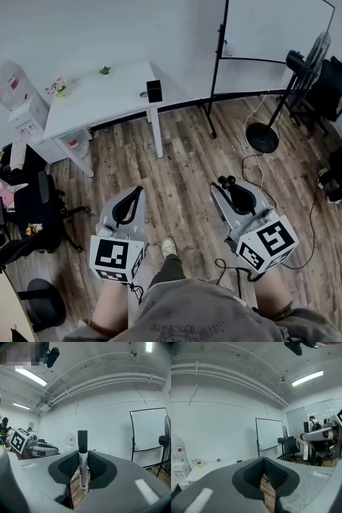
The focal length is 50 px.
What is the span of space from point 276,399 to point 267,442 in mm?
1813

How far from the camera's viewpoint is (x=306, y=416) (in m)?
1.895

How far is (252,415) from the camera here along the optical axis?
1.758 m

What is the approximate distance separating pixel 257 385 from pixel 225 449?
1.961 m

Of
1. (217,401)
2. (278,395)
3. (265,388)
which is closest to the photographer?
(217,401)

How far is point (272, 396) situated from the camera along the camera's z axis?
1.930 m

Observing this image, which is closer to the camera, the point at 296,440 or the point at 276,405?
the point at 296,440

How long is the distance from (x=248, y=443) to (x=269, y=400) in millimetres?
2201

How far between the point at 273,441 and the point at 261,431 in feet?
1.699

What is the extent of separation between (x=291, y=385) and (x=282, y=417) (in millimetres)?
1820

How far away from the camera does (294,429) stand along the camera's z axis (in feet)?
7.718

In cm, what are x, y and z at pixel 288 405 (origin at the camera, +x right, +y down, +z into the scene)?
(171.4, -119.7, 256.6)

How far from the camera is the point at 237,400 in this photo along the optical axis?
1.528m

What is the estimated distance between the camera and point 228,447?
1.189 m

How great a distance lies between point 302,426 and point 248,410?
243.3 centimetres

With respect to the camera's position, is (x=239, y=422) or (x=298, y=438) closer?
(x=239, y=422)

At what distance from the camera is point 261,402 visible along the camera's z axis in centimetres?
212.3

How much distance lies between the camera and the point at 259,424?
57.23 inches

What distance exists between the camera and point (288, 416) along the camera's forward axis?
8.523 ft

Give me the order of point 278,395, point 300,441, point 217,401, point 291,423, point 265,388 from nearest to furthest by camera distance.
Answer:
point 217,401, point 265,388, point 300,441, point 291,423, point 278,395

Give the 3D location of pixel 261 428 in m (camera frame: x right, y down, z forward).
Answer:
(0.141, 0.034, 1.465)

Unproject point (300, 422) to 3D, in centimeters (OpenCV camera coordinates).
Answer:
(206.5, -25.1, 210.2)

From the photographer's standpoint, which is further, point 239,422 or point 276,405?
point 276,405
